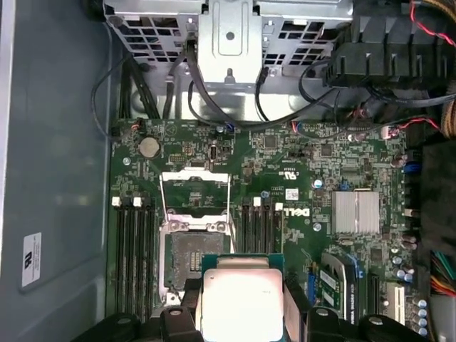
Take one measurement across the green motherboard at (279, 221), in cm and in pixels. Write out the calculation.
True span ≈ 30.0 cm
Endpoints: (109, 219), (403, 223)
Span in the image = √((403 − 109)² + (223 − 219)²) = 294 px
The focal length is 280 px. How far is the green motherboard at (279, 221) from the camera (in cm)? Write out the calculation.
Distance from the camera = focal length × true span ÷ span in the image = 280 × 30.0 ÷ 294 = 28.6 cm
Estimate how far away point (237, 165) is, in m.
0.29
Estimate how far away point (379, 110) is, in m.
0.29
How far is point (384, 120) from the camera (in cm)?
29.3
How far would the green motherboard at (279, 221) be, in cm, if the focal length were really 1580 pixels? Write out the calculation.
Distance from the camera = focal length × true span ÷ span in the image = 1580 × 30.0 ÷ 294 = 161.2 cm
